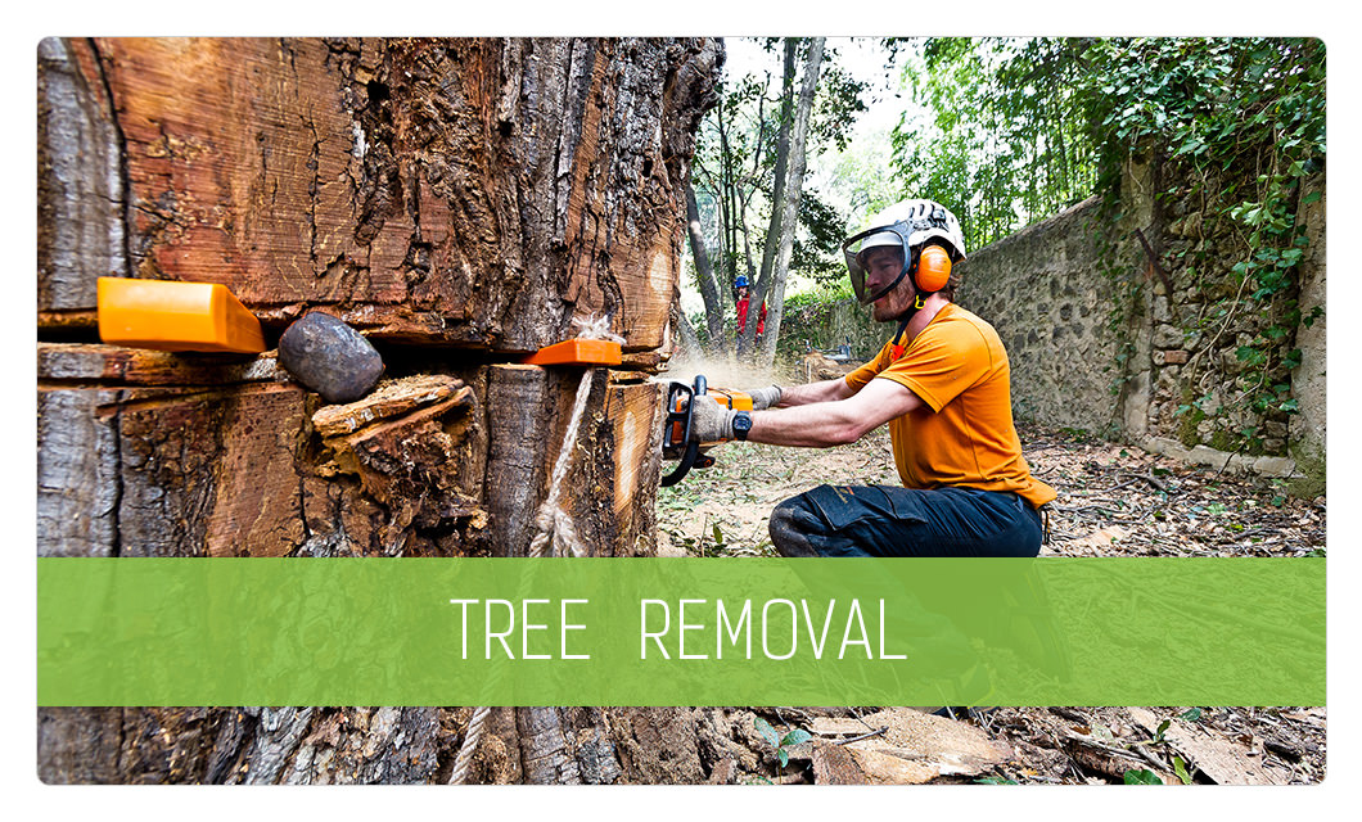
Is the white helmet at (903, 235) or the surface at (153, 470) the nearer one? Pretty sure it's the surface at (153, 470).
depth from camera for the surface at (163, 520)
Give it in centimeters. Maybe 79.5 centimeters.
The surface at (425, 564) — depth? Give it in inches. It's 37.0 inches away.
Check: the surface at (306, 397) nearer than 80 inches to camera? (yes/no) yes
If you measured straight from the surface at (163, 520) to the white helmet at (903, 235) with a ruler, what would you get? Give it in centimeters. They're about 143.2 centimeters apart.
